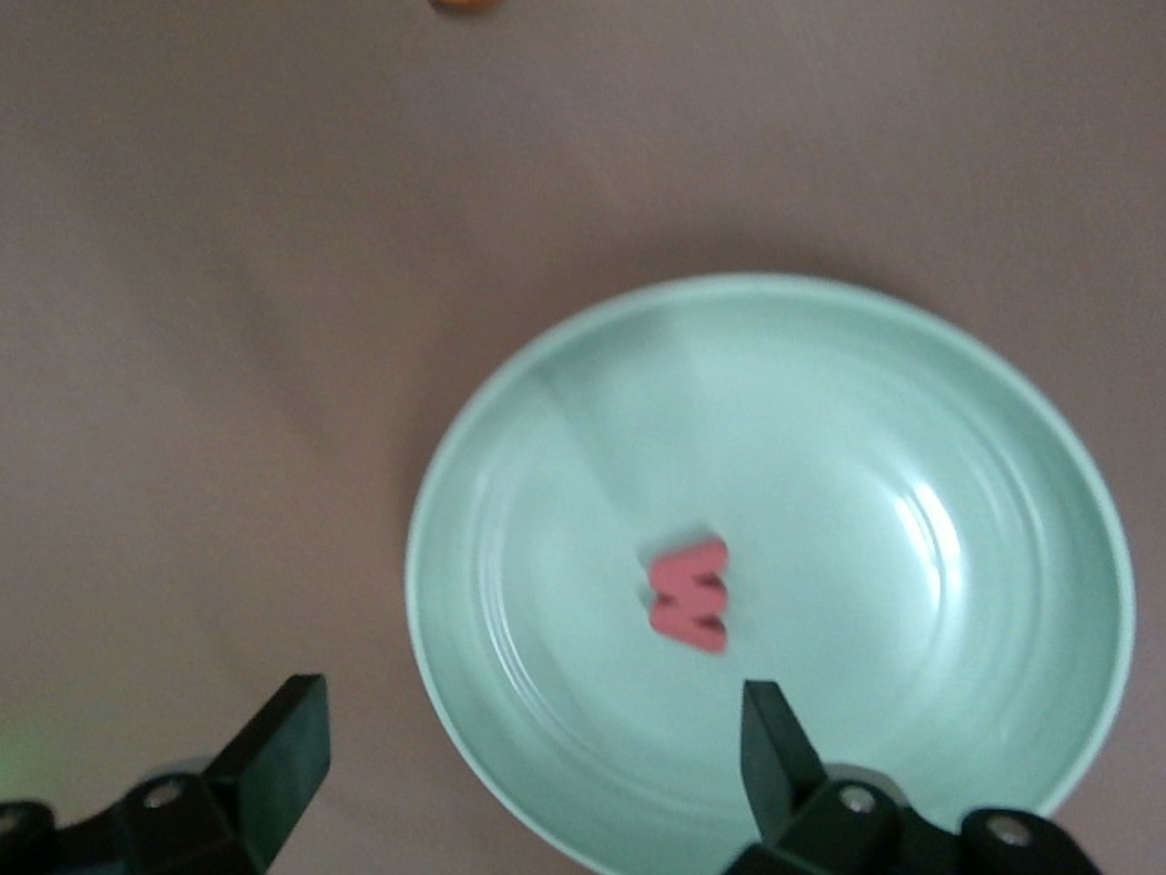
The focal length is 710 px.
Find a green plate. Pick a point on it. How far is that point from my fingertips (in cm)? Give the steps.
Where the fingertips would meet: at (541, 697), depth ≈ 16.4 cm
Green plate: at (930, 578), depth ≈ 20.4 cm
Forward = object depth - fingertip depth = 20.4 - 16.4 = 4.0 cm
Right of the fingertips ≈ 11.1 cm
Down from the fingertips ≈ -1.9 cm
Total distance = √(forward² + right² + down²) = √(4.0² + 11.1² + (-1.9)²) = 12.0 cm
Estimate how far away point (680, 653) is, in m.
0.226
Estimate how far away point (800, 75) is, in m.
0.183
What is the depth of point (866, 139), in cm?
18.4
